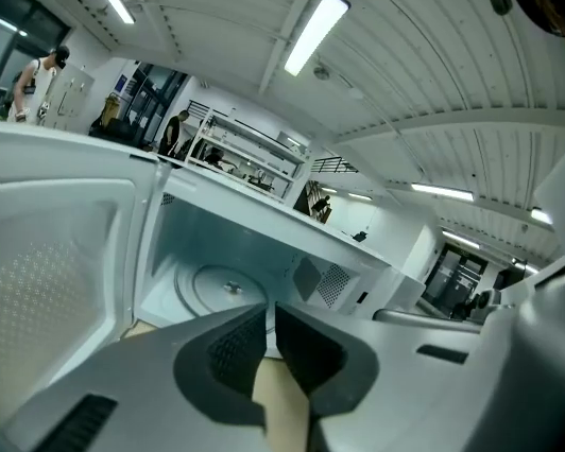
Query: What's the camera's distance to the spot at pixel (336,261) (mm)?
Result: About 205mm
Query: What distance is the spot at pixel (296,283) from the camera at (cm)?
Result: About 37.6cm
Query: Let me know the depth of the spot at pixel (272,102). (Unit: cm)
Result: About 273.3cm
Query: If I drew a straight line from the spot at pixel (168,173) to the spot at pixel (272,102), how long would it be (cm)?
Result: About 355.3cm
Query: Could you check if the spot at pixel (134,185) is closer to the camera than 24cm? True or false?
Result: True
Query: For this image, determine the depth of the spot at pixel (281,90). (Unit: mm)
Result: About 2443mm
